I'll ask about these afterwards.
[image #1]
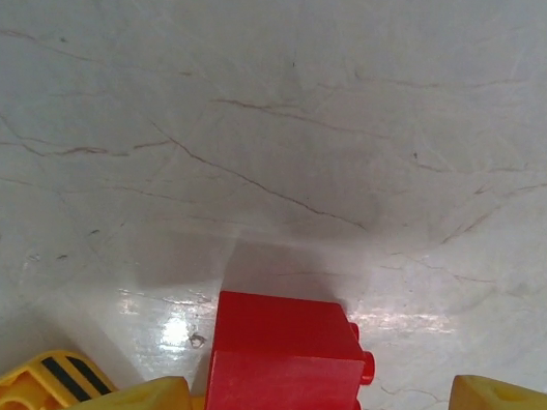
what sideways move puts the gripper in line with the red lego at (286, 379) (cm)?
left 0.8cm

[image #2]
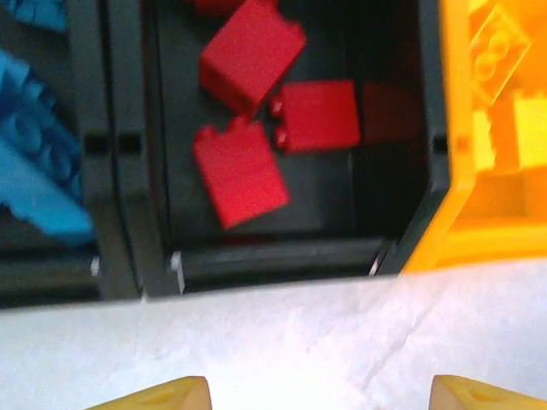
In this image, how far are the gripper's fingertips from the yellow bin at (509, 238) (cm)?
approx. 15.8cm

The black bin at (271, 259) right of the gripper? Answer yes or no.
no

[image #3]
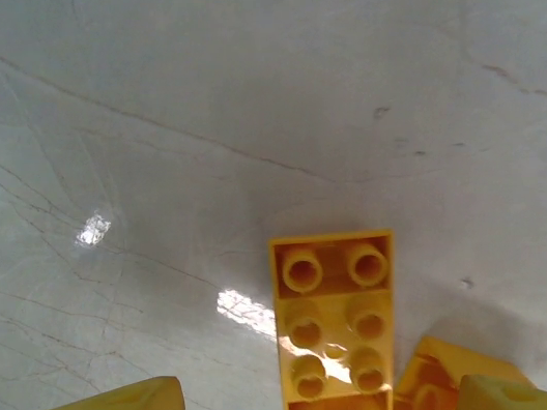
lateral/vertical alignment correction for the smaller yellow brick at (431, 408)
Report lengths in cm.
right 3.3cm; down 2.3cm

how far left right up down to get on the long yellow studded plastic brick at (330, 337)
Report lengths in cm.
right 0.3cm; up 0.3cm

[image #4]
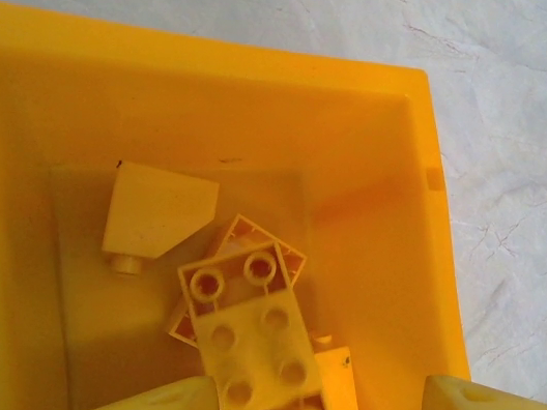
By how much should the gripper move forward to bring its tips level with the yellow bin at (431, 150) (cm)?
approx. 5.5cm

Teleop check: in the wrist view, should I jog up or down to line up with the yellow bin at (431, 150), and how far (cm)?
up 4.4cm

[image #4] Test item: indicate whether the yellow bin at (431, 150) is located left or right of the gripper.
right

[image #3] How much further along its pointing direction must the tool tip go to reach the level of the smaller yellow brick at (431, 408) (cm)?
approx. 1.7cm

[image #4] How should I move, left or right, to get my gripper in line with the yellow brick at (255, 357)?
left

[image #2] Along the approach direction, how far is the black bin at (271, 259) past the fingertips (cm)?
approx. 8.8cm

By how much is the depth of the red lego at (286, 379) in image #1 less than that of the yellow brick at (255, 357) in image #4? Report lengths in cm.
2.3cm

